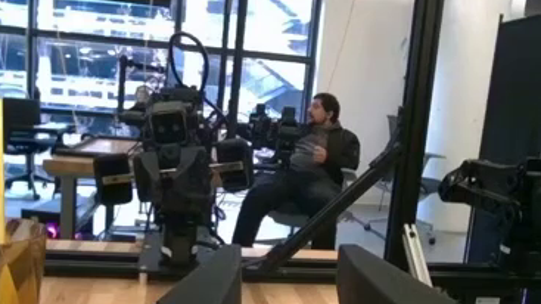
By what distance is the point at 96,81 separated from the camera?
4.31 metres

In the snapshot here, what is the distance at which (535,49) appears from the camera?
2.59 m

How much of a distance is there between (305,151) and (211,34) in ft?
6.44

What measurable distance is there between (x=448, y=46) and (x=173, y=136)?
3692mm

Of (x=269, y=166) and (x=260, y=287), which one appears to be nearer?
(x=260, y=287)

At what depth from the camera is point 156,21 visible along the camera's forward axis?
14.333 ft

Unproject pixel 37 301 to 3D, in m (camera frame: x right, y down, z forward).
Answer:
(-0.204, 0.131, 0.400)

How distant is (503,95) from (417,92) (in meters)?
2.33

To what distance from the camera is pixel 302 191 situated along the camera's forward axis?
9.575ft

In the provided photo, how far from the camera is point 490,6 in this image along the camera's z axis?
12.550 ft

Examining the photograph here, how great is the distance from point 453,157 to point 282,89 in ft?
5.24

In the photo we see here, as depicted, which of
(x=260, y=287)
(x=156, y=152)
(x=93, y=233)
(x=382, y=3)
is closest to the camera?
(x=156, y=152)

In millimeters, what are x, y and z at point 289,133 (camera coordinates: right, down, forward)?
(117, -111, 3037)

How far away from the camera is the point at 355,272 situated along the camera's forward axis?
0.298 feet

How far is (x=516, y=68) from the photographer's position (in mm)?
2710

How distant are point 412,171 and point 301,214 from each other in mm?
2230

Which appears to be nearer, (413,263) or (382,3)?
(413,263)

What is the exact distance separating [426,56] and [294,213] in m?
2.31

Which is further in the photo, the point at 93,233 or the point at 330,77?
the point at 330,77

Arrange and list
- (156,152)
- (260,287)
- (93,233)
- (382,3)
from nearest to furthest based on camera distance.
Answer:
(156,152)
(260,287)
(93,233)
(382,3)

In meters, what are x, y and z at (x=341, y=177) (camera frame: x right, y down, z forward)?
(0.454, 0.171, 3.114)

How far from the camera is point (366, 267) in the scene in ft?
0.30

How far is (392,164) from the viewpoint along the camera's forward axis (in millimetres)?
774
